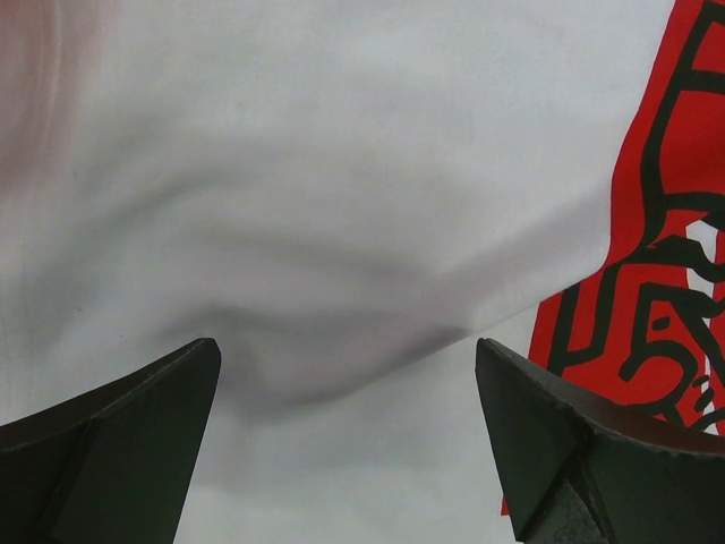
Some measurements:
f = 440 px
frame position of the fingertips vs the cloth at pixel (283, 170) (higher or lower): lower
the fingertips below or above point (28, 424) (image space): above
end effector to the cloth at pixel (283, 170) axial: 46 mm
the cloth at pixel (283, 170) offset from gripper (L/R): 21 mm to the left
